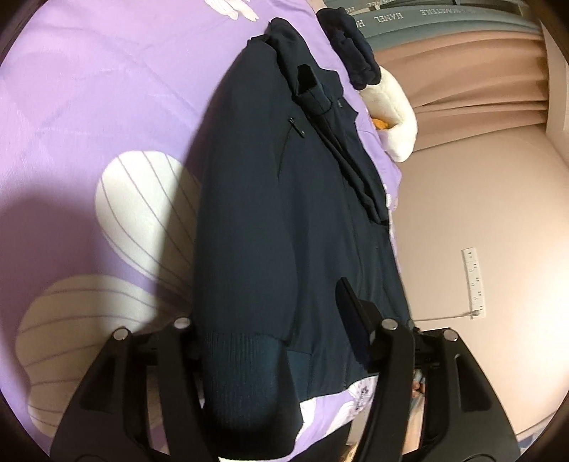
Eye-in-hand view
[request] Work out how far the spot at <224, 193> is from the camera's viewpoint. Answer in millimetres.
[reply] 100
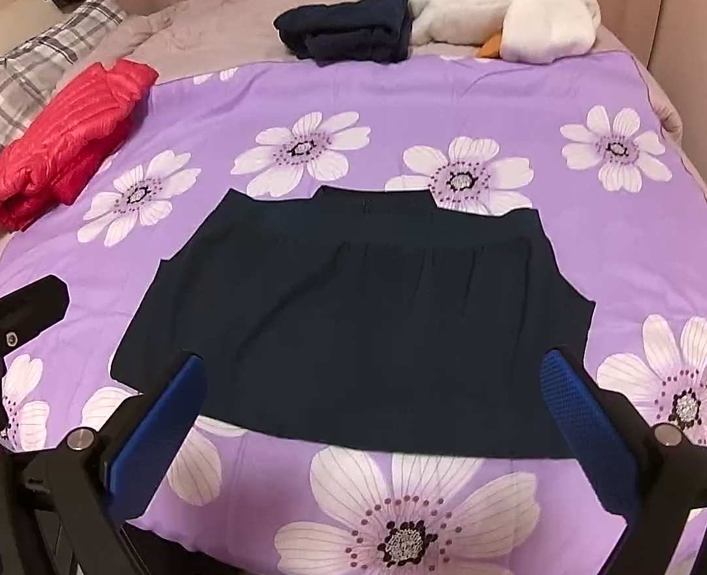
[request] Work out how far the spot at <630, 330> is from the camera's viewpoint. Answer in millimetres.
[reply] 403
